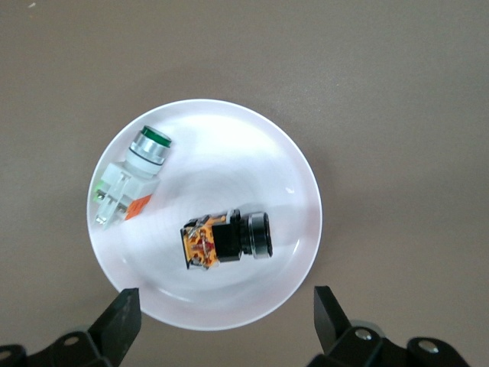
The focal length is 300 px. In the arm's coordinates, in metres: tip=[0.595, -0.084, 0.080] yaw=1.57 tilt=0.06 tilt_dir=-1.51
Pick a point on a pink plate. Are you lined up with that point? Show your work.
Pink plate: at (252, 153)
Going straight down, the gripper lands at: (235, 255)
Gap right in the picture: about 0.014 m
Gap up in the picture: about 0.075 m
Picture right, in the arm's axes = (cos(yaw), sin(yaw)) = (cos(1.57), sin(1.57)) = (0.001, 1.000)
Picture up, in the arm's axes = (-sin(yaw), cos(yaw)) = (-1.000, 0.001)
Move = gap right * picture right + gap up * picture up = 0.014 * (0.001, 1.000) + 0.075 * (-1.000, 0.001) = (-0.075, 0.014) m
New position = tip + move = (0.595, -0.084) + (-0.075, 0.014) = (0.520, -0.070) m
Distance to move = sqrt((-0.075)^2 + 0.014^2) = 0.076 m
Lined up (within 0.02 m)? 0.076 >= 0.02, so no
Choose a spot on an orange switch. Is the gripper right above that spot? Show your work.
Orange switch: at (226, 240)
Going straight down, the gripper lands at: (235, 255)
Gap right in the picture: about -0.006 m
Gap up in the picture: about 0.012 m
Picture right, in the arm's axes = (cos(yaw), sin(yaw)) = (cos(1.57), sin(1.57)) = (0.001, 1.000)
Picture up, in the arm's axes = (-sin(yaw), cos(yaw)) = (-1.000, 0.001)
Move = gap right * picture right + gap up * picture up = -0.006 * (0.001, 1.000) + 0.012 * (-1.000, 0.001) = (-0.012, -0.006) m
New position = tip + move = (0.595, -0.084) + (-0.012, -0.006) = (0.583, -0.090) m
Distance to move = sqrt((-0.012)^2 + (-0.006)^2) = 0.013 m
Lined up (within 0.02 m)? 0.013 < 0.02, so yes
